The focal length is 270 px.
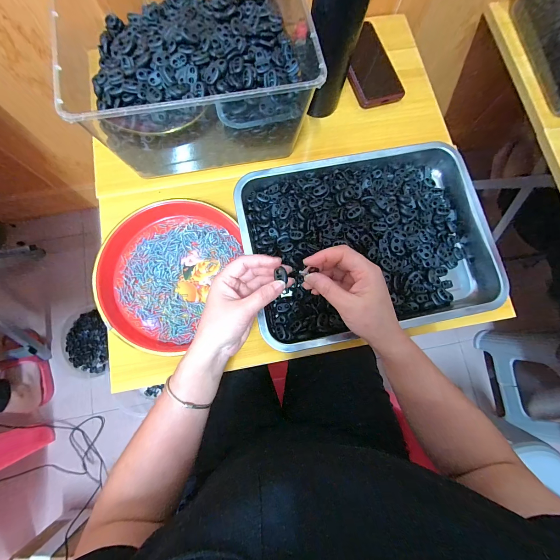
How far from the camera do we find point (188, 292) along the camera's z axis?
39.2 centimetres

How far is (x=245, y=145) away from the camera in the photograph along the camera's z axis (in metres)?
0.404

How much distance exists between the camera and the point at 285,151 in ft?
1.477

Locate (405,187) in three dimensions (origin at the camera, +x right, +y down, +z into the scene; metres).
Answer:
(0.202, -0.147, 0.443)

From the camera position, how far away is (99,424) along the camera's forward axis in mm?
814

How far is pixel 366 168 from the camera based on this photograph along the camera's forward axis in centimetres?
43.6

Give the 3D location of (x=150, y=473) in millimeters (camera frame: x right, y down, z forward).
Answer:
(-134, 200, 264)

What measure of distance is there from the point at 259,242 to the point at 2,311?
0.996m

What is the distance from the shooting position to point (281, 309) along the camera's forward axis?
0.381 meters

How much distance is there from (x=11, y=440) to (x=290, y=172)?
3.414 ft

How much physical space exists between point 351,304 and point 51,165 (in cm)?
94.9

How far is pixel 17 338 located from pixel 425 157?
111.4cm

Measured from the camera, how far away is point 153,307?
382mm

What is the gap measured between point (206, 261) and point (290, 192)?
0.547ft

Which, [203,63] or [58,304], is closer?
[203,63]

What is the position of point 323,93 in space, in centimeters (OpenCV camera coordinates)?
(7.4, -31.3, 46.5)

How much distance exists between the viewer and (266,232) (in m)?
0.401

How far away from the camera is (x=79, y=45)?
21.47 inches

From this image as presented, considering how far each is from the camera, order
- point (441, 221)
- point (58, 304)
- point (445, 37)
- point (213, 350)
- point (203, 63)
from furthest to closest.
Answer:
point (58, 304) → point (445, 37) → point (441, 221) → point (203, 63) → point (213, 350)

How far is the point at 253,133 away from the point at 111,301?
1.023 feet

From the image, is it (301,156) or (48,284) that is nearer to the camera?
(301,156)

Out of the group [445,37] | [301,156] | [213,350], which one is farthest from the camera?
[445,37]

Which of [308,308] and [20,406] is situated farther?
[20,406]
